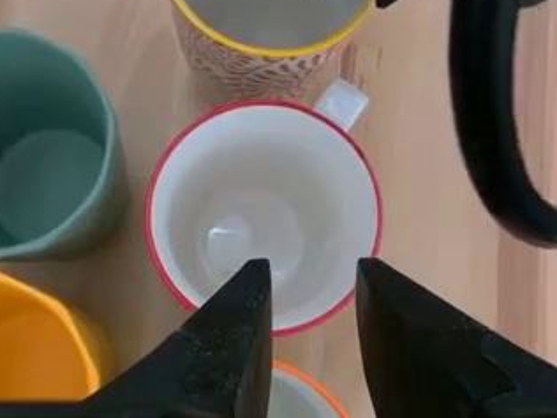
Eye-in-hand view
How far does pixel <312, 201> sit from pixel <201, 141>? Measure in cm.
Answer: 5.0 cm
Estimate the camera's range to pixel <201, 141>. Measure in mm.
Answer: 208 mm
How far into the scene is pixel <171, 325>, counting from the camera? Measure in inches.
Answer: 11.7 in
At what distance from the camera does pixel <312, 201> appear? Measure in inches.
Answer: 8.9 in
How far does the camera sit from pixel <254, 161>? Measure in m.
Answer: 0.223 m
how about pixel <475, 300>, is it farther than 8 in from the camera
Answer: Yes
